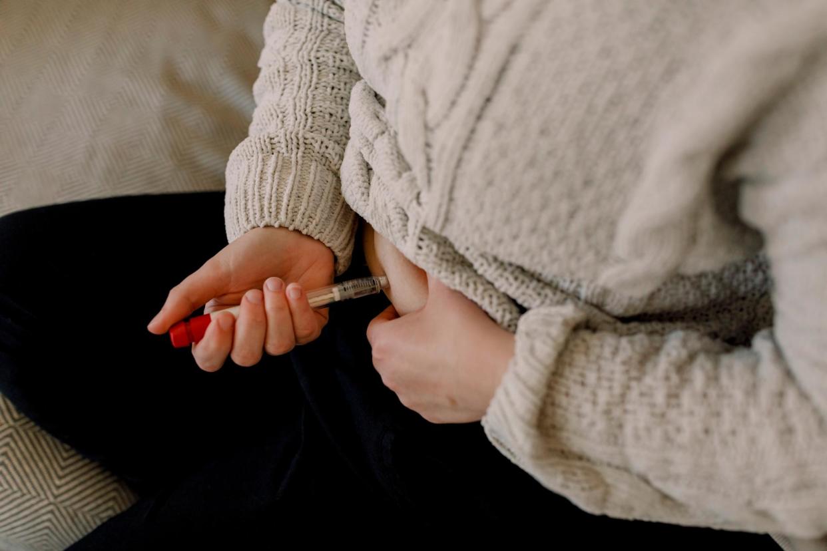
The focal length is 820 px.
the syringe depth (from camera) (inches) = 20.1
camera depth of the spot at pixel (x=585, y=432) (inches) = 16.0
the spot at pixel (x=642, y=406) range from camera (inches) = 15.4
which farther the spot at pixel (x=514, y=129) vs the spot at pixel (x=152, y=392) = spot at pixel (x=152, y=392)
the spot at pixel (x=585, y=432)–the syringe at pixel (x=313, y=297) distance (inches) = 7.5
